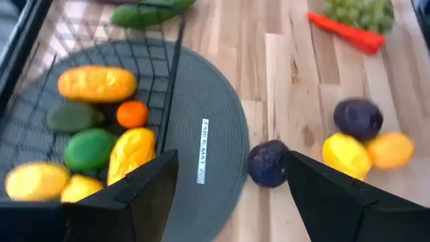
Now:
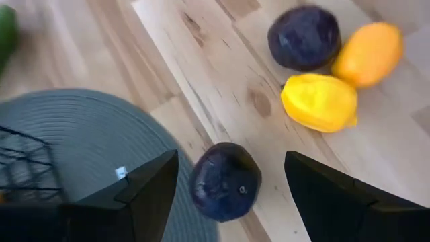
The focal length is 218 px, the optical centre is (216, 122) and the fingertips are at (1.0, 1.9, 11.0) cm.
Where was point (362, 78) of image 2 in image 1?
[379, 160]
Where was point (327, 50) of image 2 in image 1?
[369, 131]
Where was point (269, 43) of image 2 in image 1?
[336, 108]
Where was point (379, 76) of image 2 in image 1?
[390, 165]
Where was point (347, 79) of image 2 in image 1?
[371, 155]
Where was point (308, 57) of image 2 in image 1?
[355, 128]
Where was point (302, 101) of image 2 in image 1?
[338, 150]
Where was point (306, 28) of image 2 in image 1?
[363, 113]
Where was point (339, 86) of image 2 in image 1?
[364, 154]
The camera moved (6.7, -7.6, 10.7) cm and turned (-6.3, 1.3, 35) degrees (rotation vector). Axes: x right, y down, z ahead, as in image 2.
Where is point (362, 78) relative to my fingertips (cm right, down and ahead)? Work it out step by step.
Match in image 1: (379, 160)
Lens distortion: small
With the camera's turn undone = (379, 160) rotated by (6.3, -1.3, -35) degrees = (359, 39)
Disparity in y = 39 − 78 = -39 px
Pixels from centre = 39 − 122 = -83 px
Depth = (focal length × move down − pixels from centre × move ahead) ÷ disparity = (218 × (-7.6) − (-83) × 10.7) ÷ (-39) = (-1656.8 − (-888.1)) ÷ (-39) = -768.7 ÷ (-39) = 19.7 cm
Right of the camera = (x − centre x) × depth ÷ focal length = (362 − 216) × 19.7 ÷ 218 = 13.2 cm
Down from the camera = (y − centre y) × depth ÷ focal length = (78 − 122) × 19.7 ÷ 218 = -4.0 cm
From the fingertips = (right, down, depth) − fingertips = (13.2, -4.0, 19.7) − (1.0, 1.9, 11.0) = (12.2, -5.9, 8.7) cm
Would closing now pinch that exact spot? no
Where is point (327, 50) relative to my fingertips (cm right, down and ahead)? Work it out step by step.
Match in image 1: (369, 131)
Lens distortion: small
With the camera's turn undone = (369, 131) rotated by (6.3, -1.3, -35) degrees = (336, 20)
Disparity in y = 20 − 50 = -30 px
Pixels from centre = 20 − 122 = -102 px
Depth = (focal length × move down − pixels from centre × move ahead) ÷ disparity = (218 × (-7.6) − (-102) × 10.7) ÷ (-30) = (-1656.8 − (-1091.4)) ÷ (-30) = -565.4 ÷ (-30) = 18.8 cm
Right of the camera = (x − centre x) × depth ÷ focal length = (327 − 216) × 18.8 ÷ 218 = 9.6 cm
Down from the camera = (y − centre y) × depth ÷ focal length = (50 − 122) × 18.8 ÷ 218 = -6.2 cm
From the fingertips = (right, down, depth) − fingertips = (9.6, -6.2, 18.8) − (1.0, 1.9, 11.0) = (8.6, -8.1, 7.8) cm
Would closing now pinch that exact spot? no
